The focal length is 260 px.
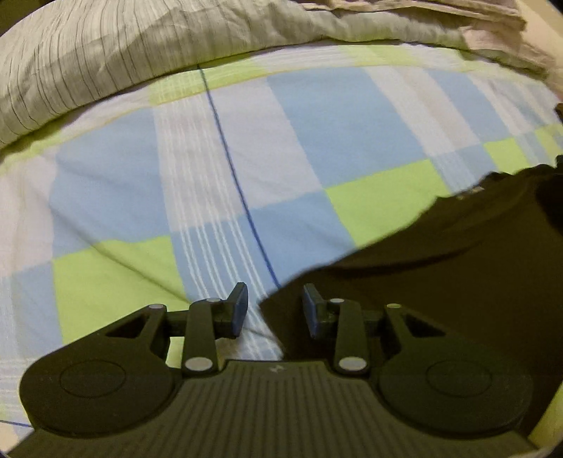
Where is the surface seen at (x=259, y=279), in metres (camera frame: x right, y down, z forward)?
(-0.014, 0.034, 0.186)

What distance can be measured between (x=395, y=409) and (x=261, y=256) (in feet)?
0.513

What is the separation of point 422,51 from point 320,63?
0.239 meters

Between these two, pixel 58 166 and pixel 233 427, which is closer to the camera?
pixel 233 427

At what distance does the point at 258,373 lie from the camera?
60 millimetres

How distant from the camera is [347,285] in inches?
7.04

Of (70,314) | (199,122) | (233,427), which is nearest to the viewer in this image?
(233,427)

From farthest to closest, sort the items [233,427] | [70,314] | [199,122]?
1. [199,122]
2. [70,314]
3. [233,427]

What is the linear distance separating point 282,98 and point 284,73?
0.045 meters

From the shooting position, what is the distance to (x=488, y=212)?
21.2 cm

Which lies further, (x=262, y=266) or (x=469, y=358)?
(x=262, y=266)

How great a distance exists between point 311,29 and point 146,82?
0.225 m

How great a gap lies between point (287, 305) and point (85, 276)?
0.162m

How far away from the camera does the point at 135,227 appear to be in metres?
0.191

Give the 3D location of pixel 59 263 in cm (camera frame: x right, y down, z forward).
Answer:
(-19.2, 2.8, 17.0)

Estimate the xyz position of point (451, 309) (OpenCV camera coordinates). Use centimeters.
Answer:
(14.1, 6.4, 17.6)

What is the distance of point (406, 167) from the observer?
24.2cm

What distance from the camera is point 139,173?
209 millimetres

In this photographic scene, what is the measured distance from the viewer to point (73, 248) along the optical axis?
17.7 cm

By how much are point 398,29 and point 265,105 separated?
30.1 cm

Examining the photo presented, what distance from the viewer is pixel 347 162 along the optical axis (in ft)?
0.776

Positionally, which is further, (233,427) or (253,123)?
(253,123)

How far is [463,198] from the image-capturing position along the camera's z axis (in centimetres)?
21.9
